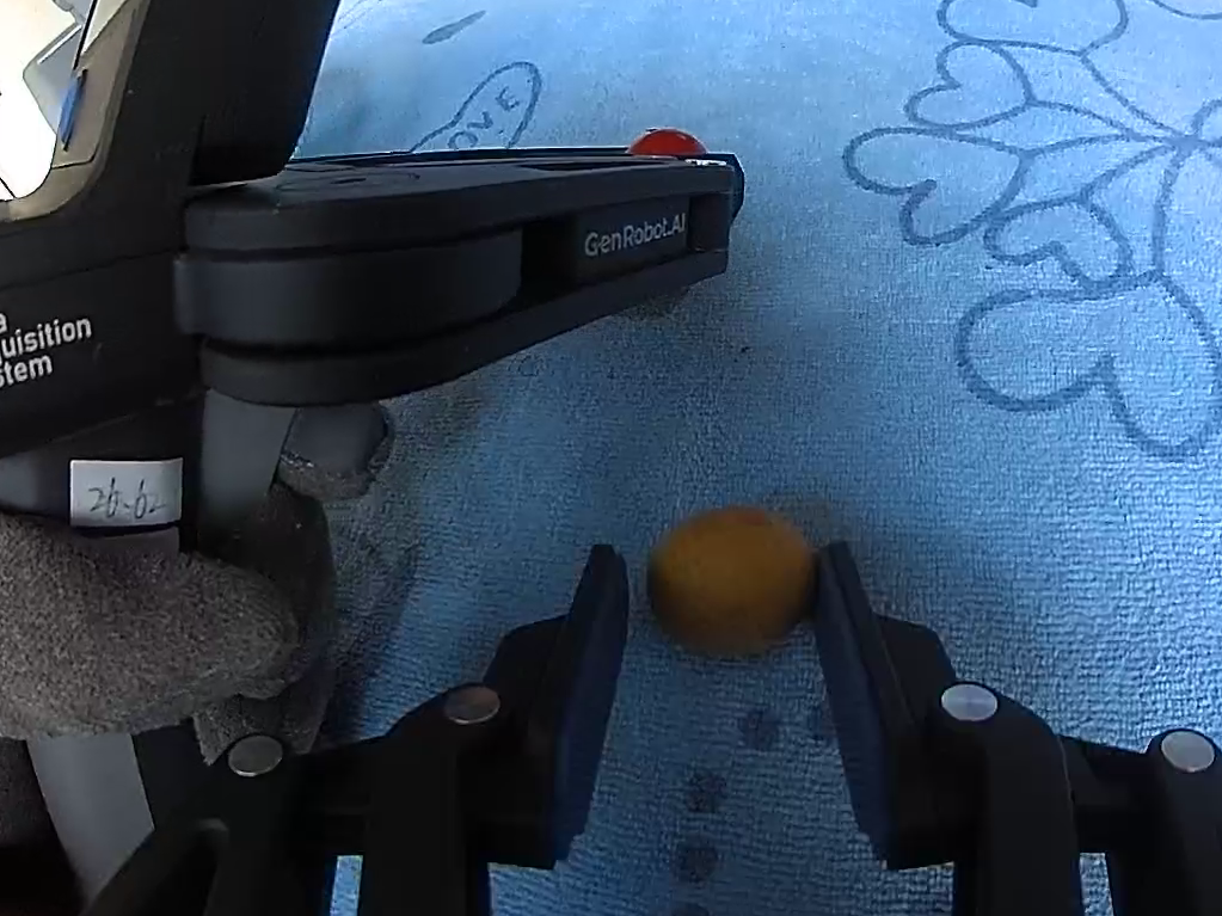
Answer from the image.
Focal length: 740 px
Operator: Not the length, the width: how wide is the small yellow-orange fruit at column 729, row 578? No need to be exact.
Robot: 3 centimetres.
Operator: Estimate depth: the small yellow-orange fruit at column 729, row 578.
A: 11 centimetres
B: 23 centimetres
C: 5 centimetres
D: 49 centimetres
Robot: A
